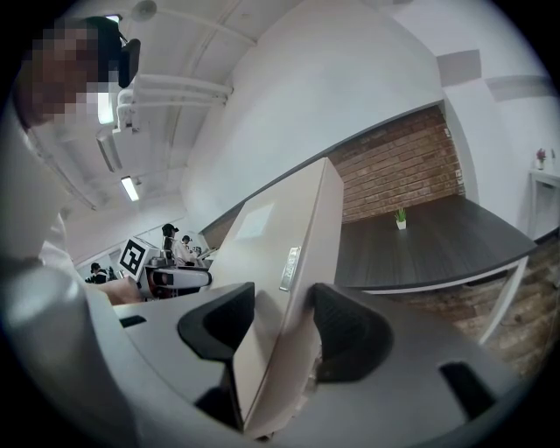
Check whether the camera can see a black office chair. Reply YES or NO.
NO.
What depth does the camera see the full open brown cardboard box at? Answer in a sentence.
This photo doesn't show any full open brown cardboard box.
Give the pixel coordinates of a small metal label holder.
(290, 267)
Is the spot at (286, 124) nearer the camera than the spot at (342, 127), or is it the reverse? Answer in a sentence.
Looking at the spot at (286, 124) and the spot at (342, 127), what sits nearer the lens is the spot at (342, 127).
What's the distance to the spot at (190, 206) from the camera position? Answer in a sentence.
From where the picture was taken, the spot at (190, 206) is about 3.589 m away.
